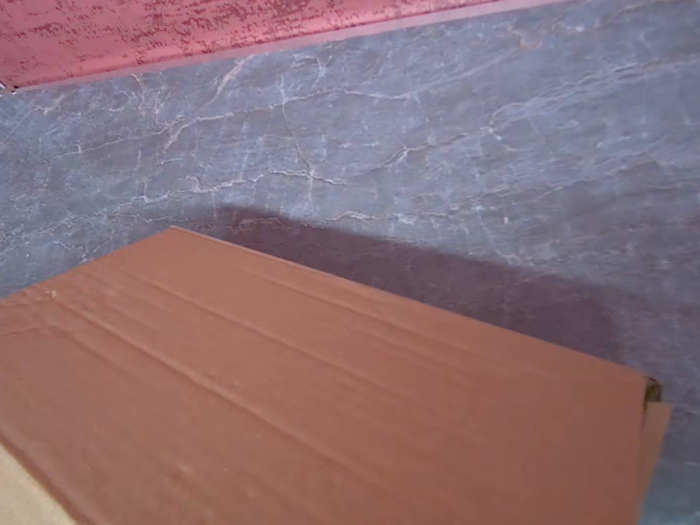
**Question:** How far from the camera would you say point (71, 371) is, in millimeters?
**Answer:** around 166 millimeters

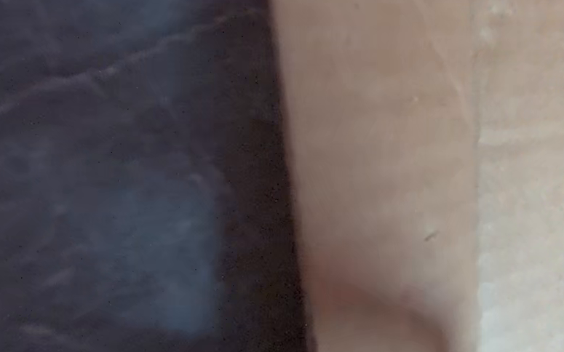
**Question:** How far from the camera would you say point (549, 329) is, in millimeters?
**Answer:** around 113 millimeters

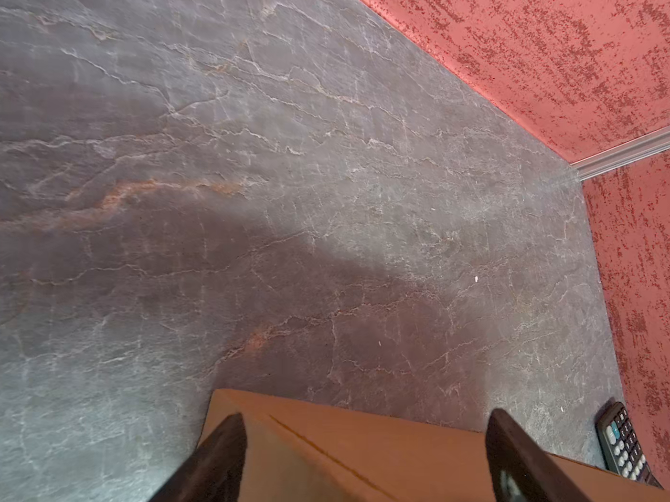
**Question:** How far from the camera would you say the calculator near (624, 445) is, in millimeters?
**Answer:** around 475 millimeters

